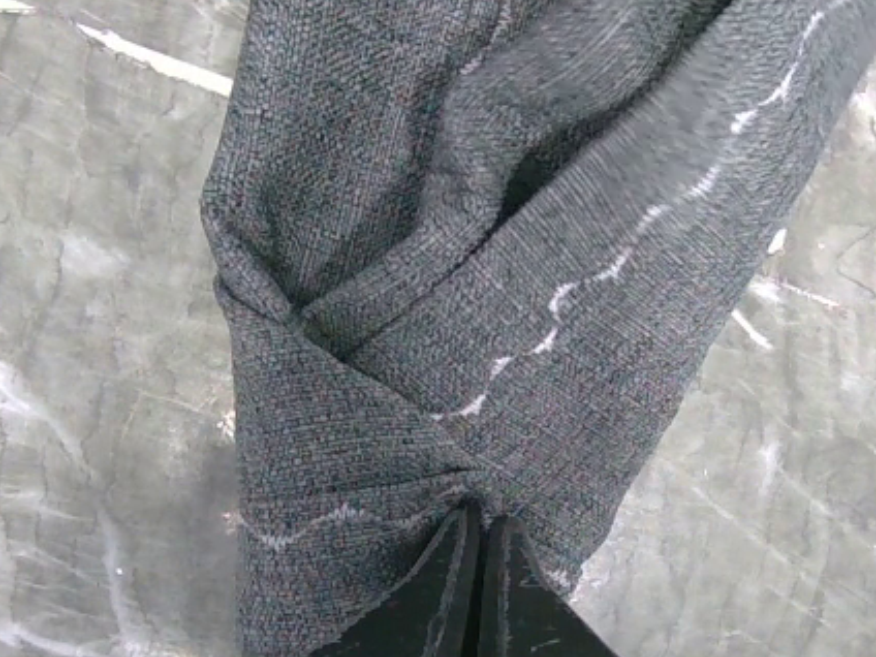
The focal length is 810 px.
I need the distance between the fingertips and the grey cloth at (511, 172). Roughly 0.065 m.
